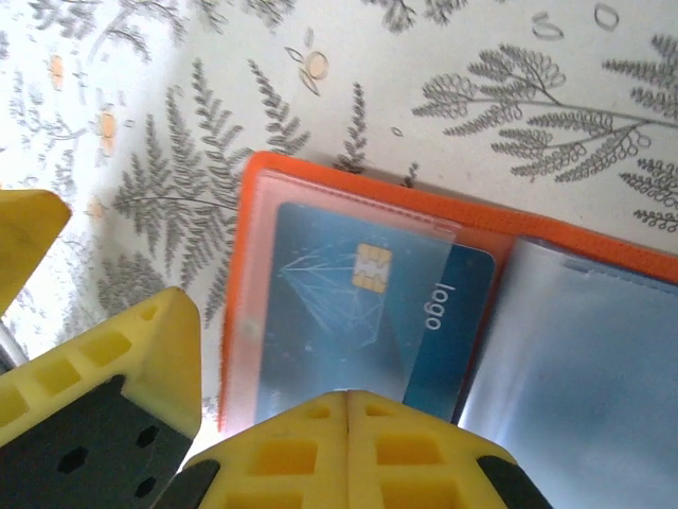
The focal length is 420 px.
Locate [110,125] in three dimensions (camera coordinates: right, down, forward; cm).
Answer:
(-10.9, -6.0, 19.2)

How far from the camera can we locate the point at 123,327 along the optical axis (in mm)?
109

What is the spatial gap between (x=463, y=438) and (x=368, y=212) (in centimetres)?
5.7

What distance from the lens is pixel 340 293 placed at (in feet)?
0.368

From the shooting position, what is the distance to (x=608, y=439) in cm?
8.3

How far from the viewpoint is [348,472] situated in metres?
0.061

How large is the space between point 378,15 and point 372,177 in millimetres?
42

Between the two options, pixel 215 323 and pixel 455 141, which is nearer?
pixel 455 141

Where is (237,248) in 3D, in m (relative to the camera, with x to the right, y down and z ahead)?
(-0.034, -0.002, 0.134)

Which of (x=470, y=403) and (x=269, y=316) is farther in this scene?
(x=269, y=316)

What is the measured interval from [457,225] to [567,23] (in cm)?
4.7

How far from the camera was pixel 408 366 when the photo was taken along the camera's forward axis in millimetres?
106

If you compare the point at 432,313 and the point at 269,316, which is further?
the point at 269,316

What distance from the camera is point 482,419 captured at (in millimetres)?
99

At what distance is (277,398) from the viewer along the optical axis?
0.420 feet

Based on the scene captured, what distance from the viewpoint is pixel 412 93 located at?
0.105 m

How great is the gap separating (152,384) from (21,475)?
0.092ft

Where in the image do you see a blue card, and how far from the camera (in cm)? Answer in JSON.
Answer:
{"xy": [371, 319], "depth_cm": 10.9}
